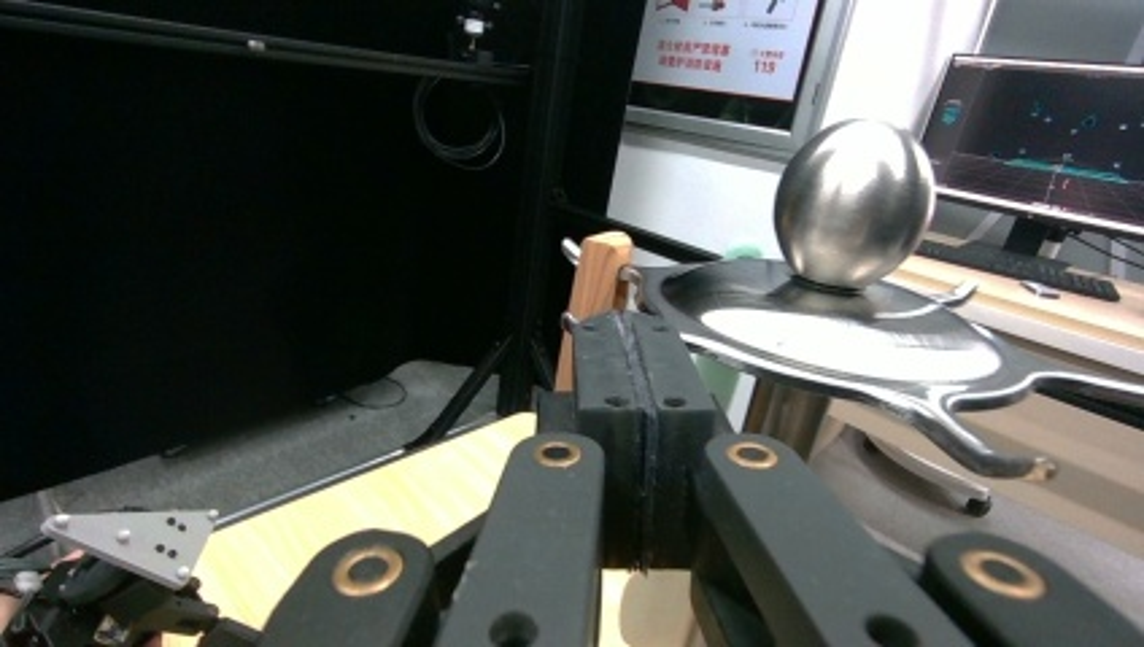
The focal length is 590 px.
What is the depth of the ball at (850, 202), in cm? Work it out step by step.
True span ≈ 3.1 cm
Endpoints: (798, 150), (905, 257)
Span in the image = √((905 - 798)² + (257 - 150)²) = 151 px
Distance from the camera = focal length · true span / span in the image = 590 · 3.1 / 151 = 12.1 cm
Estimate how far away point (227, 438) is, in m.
1.50
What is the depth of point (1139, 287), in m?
1.32
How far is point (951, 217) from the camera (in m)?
1.78
